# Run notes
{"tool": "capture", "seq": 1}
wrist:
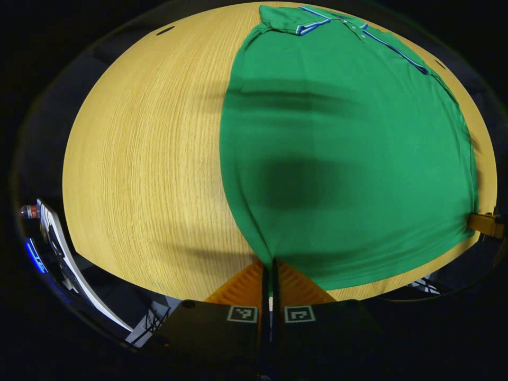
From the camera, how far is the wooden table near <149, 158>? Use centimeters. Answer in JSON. {"result_cm": 15.4}
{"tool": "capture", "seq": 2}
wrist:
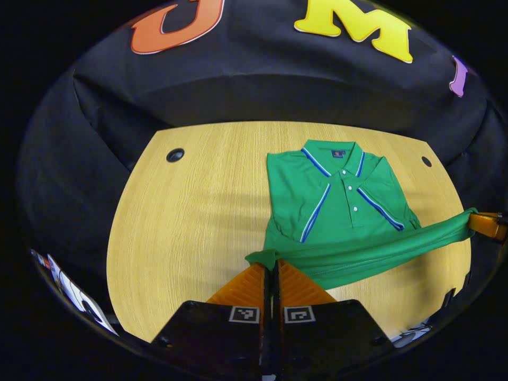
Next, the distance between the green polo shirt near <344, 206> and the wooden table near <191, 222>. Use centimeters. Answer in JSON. {"result_cm": 31.4}
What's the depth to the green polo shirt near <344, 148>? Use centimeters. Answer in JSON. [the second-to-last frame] {"result_cm": 13.6}
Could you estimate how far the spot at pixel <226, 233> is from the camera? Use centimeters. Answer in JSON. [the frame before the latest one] {"result_cm": 15.1}
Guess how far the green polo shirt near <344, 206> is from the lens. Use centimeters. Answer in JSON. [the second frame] {"result_cm": 31.0}
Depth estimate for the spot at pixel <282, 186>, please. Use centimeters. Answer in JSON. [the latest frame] {"result_cm": 34.8}
